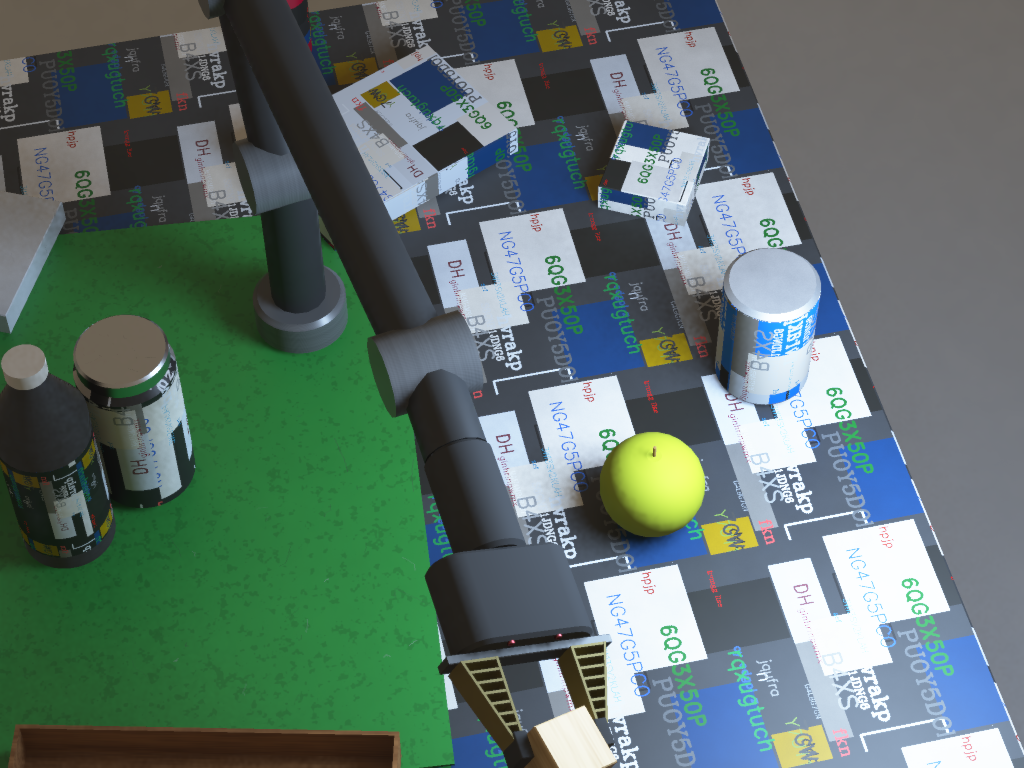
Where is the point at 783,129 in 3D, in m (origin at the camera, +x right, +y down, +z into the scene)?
(0.365, -0.343, 3.115)

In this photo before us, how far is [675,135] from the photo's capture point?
1964mm

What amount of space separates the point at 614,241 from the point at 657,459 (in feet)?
0.948

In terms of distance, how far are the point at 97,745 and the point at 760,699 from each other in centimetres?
47.0

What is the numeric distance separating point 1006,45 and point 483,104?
56.57 inches

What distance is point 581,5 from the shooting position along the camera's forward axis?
6.903 feet

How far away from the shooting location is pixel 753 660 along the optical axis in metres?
1.674

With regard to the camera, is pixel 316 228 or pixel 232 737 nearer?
pixel 232 737

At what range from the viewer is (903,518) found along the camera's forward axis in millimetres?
1751

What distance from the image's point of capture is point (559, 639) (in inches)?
56.99

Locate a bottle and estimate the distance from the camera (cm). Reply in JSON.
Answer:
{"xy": [52, 464], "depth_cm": 162.5}

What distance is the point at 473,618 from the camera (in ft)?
4.657

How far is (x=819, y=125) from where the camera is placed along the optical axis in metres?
3.119

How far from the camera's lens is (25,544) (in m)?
1.729

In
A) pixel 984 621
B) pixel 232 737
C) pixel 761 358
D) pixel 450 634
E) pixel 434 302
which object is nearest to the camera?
pixel 450 634

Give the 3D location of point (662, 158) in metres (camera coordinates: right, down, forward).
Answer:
(0.127, -0.190, 1.947)

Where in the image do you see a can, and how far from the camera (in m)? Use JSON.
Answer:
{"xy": [767, 325], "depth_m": 1.738}

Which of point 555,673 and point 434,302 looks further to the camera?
point 434,302

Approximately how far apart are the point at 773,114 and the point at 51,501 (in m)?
1.687
